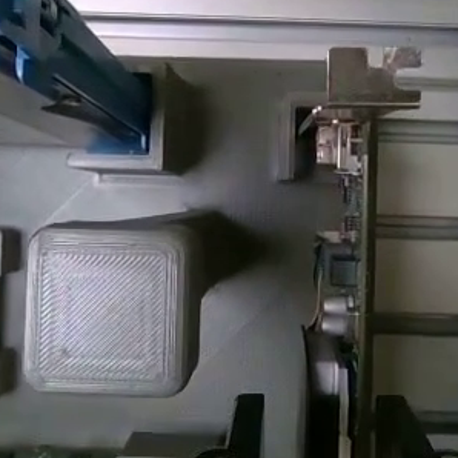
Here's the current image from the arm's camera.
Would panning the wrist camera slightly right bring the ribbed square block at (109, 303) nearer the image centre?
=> no
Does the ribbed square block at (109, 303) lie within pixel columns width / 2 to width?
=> no
